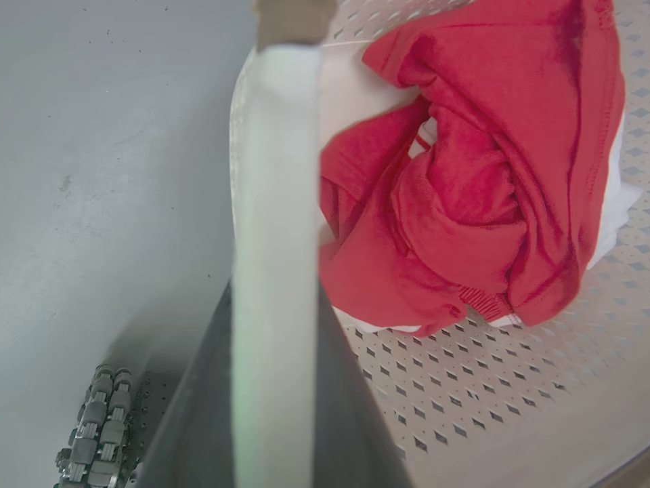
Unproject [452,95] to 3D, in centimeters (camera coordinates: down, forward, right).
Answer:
(-8.2, 18.9, 7.0)

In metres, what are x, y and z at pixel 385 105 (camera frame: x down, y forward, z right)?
(-0.091, 0.221, 0.039)

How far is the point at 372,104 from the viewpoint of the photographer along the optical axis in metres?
0.219

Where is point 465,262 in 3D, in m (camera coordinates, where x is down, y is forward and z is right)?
(0.011, 0.206, 0.081)

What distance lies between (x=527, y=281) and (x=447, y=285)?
0.045m

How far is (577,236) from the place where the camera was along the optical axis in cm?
21.4

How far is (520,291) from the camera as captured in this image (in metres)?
0.218

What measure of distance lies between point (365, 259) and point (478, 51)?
0.129 metres

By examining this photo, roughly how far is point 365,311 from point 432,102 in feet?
0.437

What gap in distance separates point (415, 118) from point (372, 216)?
2.74 inches

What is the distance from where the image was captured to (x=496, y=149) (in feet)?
0.650

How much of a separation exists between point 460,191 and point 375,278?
0.070 metres

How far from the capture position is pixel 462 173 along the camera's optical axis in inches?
7.73

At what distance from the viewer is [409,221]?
0.646ft

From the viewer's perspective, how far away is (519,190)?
20.1 centimetres

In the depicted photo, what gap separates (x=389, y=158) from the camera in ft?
0.704

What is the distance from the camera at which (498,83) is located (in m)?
0.182

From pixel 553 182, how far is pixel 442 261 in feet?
0.240
